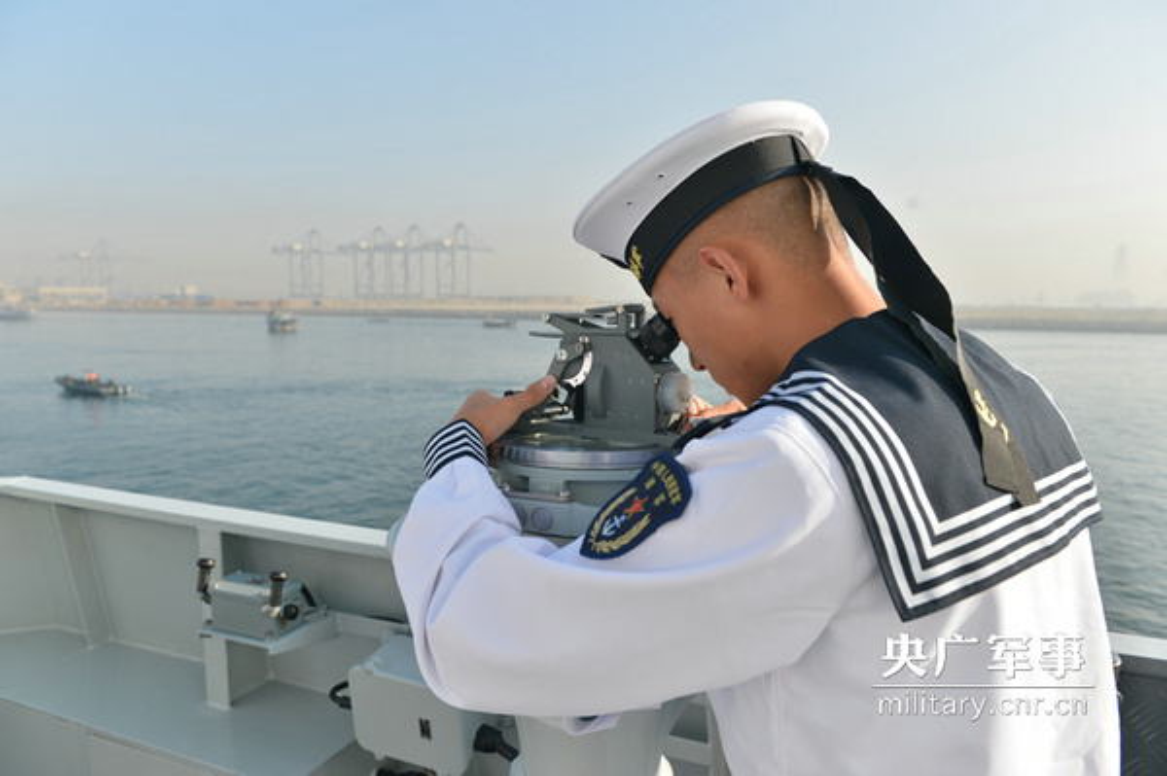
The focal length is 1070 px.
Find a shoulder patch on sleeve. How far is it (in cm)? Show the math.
Location: (638, 508)
Edges: (586, 557), (683, 467)
Size in pixels = √((683 - 586)² + (557 - 467)²) = 132 px
Actual size ≈ 11.5 cm
Depth = focal length × actual size / size in pixels = 1070 × 11.5 / 132 = 93.2 cm
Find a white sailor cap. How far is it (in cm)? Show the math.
Location: (697, 181)
Edges: (584, 246), (813, 111)
Size in pixels = √((813 - 584)² + (246 - 111)²) = 266 px
Actual size ≈ 27.1 cm
Depth = focal length × actual size / size in pixels = 1070 × 27.1 / 266 = 109.0 cm
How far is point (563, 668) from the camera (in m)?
0.913
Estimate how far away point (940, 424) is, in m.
0.894
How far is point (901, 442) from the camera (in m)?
0.867
